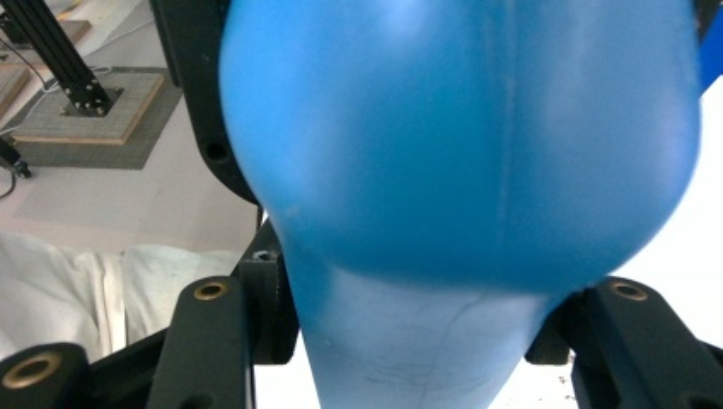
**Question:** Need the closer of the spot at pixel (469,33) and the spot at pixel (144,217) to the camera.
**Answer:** The spot at pixel (469,33).

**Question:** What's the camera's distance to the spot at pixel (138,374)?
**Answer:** 6.6 cm.

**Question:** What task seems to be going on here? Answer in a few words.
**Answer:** Gripping a blue plastic object

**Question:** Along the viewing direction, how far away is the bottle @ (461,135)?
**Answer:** 3.9 cm.

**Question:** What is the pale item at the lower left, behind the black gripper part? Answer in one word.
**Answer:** Cloth

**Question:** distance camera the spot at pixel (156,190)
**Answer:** 114.0 cm.

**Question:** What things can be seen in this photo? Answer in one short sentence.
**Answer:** A large blue plastic object, black gripper parts, pale cloth, a black metal post on a board, and some cables on the floor.

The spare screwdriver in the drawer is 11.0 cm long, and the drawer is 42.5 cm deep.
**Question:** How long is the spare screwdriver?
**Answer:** 11.0 cm

